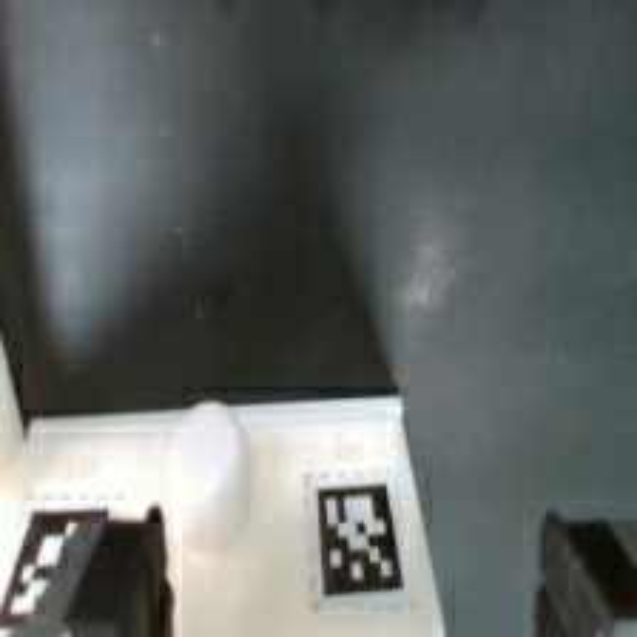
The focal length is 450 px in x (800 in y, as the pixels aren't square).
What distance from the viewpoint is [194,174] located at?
116mm

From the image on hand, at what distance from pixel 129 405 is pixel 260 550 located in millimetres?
49

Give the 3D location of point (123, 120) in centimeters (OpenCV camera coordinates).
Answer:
(-4.9, -2.6, 11.0)

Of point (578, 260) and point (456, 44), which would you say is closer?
point (456, 44)

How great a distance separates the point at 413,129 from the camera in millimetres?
117

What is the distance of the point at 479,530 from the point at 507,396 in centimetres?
3.5

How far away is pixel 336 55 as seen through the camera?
0.361ft

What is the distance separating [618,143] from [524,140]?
0.027 meters

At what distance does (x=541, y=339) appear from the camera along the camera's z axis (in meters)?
0.142

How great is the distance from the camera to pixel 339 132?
0.116 metres

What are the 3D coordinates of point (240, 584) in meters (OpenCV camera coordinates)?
(-0.021, 0.039, 0.115)

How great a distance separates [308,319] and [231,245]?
1.01 inches

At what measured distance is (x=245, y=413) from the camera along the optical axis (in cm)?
13.9

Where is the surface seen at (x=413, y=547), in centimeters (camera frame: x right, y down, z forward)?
(2.5, 3.6, 12.2)

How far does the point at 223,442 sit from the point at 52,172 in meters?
0.057

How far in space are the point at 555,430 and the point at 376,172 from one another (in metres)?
0.086

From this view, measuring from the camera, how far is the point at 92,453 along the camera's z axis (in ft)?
0.427

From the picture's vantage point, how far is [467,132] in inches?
4.69

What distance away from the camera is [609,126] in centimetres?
12.2

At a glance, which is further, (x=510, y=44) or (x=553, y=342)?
(x=553, y=342)

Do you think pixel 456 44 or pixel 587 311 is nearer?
pixel 456 44
